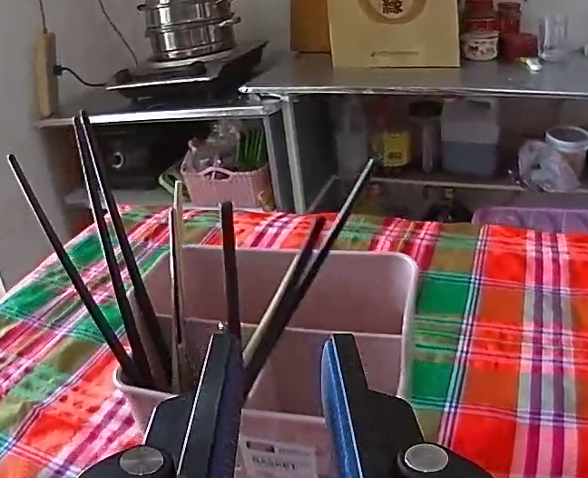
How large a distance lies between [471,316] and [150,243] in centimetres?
37.4

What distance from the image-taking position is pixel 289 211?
1366 millimetres

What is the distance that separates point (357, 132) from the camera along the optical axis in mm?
1523

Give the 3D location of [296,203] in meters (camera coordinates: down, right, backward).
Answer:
(-0.087, 0.006, -1.361)

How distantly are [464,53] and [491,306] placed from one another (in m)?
1.01

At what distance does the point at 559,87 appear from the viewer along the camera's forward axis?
1.03m

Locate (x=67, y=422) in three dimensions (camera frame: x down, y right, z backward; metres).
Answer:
(0.143, -0.173, -0.390)

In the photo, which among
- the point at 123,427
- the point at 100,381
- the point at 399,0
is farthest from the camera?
the point at 399,0

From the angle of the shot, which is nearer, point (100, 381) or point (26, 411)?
point (26, 411)

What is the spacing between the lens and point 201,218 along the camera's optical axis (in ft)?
2.25

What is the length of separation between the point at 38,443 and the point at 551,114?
146.9 centimetres

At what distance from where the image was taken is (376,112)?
148.9cm

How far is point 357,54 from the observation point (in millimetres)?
1294

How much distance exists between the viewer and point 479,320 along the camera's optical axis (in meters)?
0.45

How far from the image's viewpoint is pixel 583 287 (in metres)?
0.47

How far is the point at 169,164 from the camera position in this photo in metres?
1.52

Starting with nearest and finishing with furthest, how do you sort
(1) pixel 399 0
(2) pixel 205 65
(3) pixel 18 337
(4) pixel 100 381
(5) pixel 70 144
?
(4) pixel 100 381 < (3) pixel 18 337 < (1) pixel 399 0 < (2) pixel 205 65 < (5) pixel 70 144

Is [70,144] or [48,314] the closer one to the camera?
[48,314]

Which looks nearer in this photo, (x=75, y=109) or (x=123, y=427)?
(x=123, y=427)

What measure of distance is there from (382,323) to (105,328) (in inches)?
5.96

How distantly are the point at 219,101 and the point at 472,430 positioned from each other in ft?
3.51

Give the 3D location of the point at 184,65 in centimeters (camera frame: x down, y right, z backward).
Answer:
(-42.8, -27.1, -132.6)

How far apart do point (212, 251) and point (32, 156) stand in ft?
4.38
